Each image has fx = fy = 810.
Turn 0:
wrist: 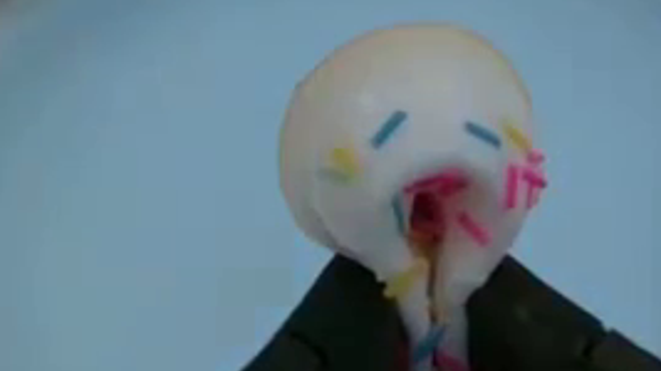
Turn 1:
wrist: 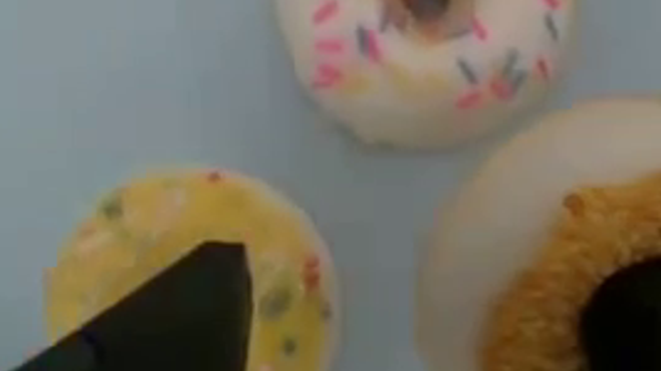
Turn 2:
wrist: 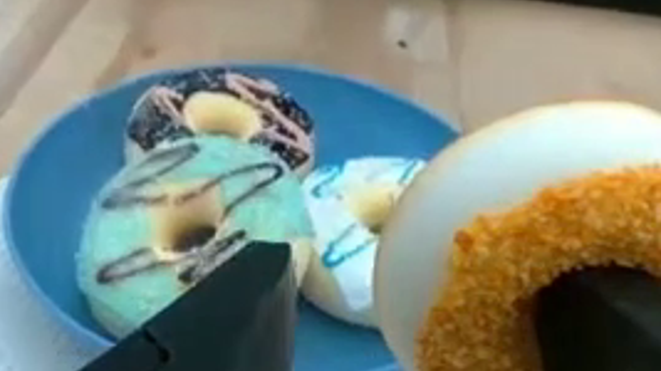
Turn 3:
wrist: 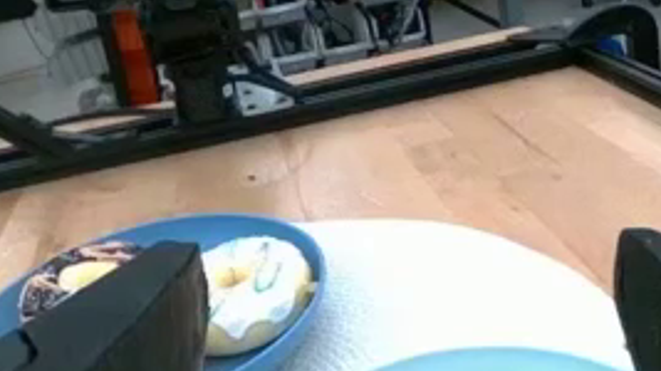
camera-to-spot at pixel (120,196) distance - 67 cm
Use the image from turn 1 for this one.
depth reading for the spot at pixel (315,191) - 14 cm
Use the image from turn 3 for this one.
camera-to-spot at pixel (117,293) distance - 8 cm
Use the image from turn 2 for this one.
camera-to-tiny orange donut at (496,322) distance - 9 cm
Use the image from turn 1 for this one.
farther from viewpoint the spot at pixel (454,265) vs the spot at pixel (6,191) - The spot at pixel (6,191)
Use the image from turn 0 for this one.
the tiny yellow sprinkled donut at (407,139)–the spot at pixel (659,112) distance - 8 cm
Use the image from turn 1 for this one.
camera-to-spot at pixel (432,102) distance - 12 cm
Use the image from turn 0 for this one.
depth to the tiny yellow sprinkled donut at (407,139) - 10 cm
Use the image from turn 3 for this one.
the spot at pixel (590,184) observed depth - 54 cm
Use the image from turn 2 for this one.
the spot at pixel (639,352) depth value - 8 cm
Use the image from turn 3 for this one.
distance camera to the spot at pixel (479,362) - 37 cm
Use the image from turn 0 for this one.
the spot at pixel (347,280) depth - 9 cm
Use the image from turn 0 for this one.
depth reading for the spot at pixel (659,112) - 16 cm
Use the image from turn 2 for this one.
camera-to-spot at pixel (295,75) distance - 40 cm
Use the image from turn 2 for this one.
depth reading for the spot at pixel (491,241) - 9 cm
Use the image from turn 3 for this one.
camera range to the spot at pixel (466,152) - 63 cm
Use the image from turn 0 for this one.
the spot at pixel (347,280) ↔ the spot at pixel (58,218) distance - 10 cm
